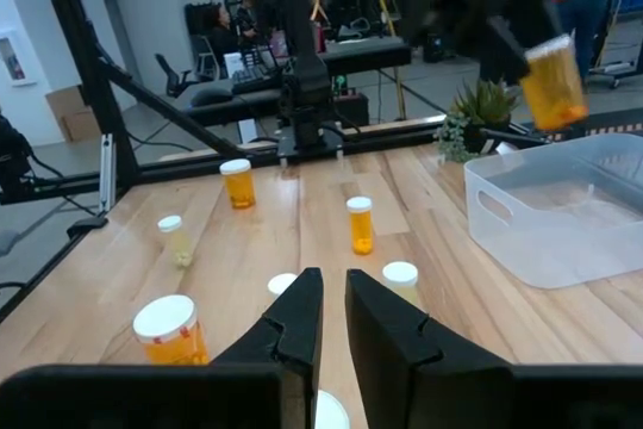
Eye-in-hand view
Sweeping your gaze up the frame from its lower edge, which would you notice first, the white cap located at (167,315) or the bottle located at (169,225)? Answer: the white cap
To move the white cap located at (167,315) away from the middle of the image, do I slide it right or left? Answer: left
Pulled directly away from the camera, would the white cap located at (167,315) lead the way ahead of the bottle located at (169,225)? Answer: no
Suppose a sound pulse were emitted from the camera. Which would it hit sooner, the white cap located at (167,315) or the bottle located at (169,225)? Answer: the white cap
